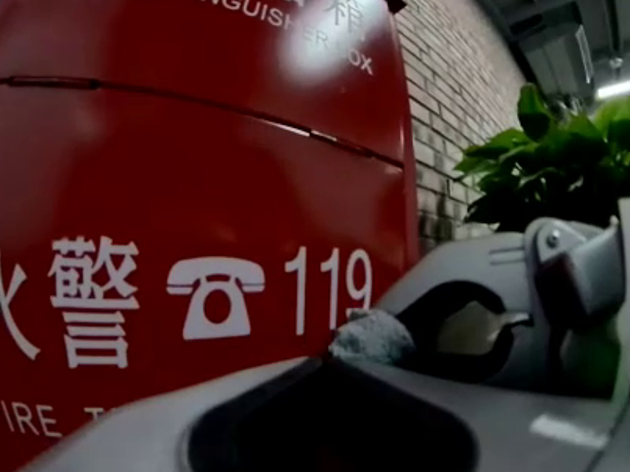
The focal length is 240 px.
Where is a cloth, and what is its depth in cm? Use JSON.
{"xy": [369, 339], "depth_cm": 11.1}
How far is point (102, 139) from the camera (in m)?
0.081
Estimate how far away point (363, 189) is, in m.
0.159
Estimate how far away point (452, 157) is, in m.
0.619
